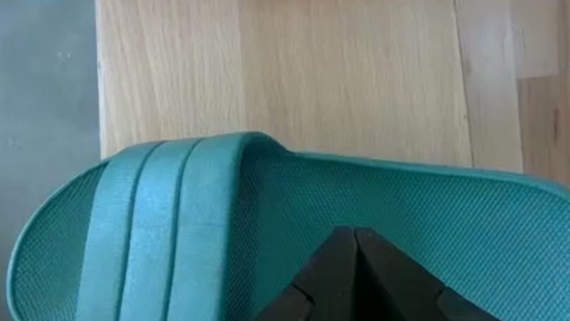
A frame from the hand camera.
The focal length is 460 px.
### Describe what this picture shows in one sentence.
A teal slide sandal with a ridged strap lies on a light wooden surface, with a black gripper at the bottom edge of the view.

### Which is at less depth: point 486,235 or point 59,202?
point 486,235

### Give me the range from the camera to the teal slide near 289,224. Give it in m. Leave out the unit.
0.189

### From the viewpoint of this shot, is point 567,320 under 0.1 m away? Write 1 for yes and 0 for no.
0

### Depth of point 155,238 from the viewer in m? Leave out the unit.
0.173

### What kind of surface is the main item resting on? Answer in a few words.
A light wooden surface

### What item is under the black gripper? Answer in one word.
Sandal

